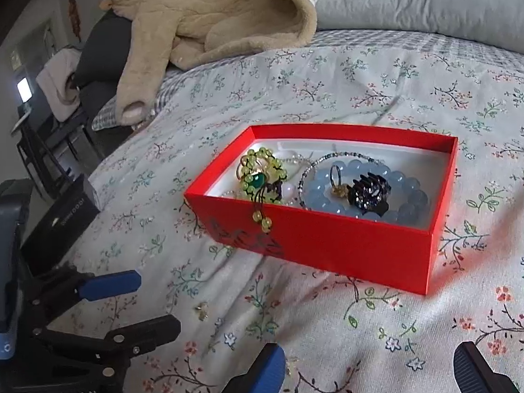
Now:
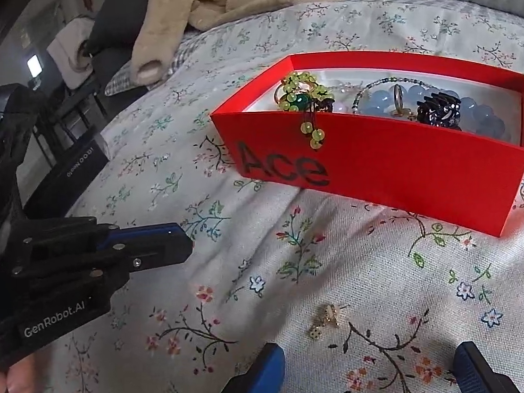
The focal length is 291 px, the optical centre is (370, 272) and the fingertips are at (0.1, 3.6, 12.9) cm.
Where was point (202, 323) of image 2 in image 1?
[189, 371]
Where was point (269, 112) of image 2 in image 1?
[227, 198]
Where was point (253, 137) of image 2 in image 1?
[218, 216]
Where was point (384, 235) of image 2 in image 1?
[325, 301]
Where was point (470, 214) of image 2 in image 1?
[398, 278]
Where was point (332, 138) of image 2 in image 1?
[279, 224]
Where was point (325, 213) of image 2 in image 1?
[281, 280]
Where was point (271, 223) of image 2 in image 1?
[241, 288]
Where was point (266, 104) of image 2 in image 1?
[230, 180]
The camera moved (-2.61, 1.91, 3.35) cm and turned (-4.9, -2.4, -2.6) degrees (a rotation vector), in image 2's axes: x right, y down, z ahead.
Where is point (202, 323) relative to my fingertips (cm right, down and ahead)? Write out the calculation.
Same point in image 1: (189, 371)
Lens distortion: too large to triangulate
Estimated depth ≈ 13.3 cm
Right of the camera ≈ -8.8 cm
Down from the camera ≈ 2.7 cm
Offset = (right, down, depth) - fingertips = (-8.8, 2.7, 13.3) - (0.1, 3.6, 12.9) = (-8.9, -0.9, 0.4) cm
Is that point where the fingertips would close? no
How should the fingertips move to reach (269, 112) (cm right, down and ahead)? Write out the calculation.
Same point in image 1: (227, 198)
Lens distortion: too large to triangulate
Estimated depth ≈ 12.6 cm
Right of the camera ≈ -5.2 cm
Down from the camera ≈ -8.2 cm
Offset = (right, down, depth) - fingertips = (-5.2, -8.2, 12.6) - (0.1, 3.6, 12.9) = (-5.3, -11.8, -0.3) cm
Is that point where the fingertips would close? no
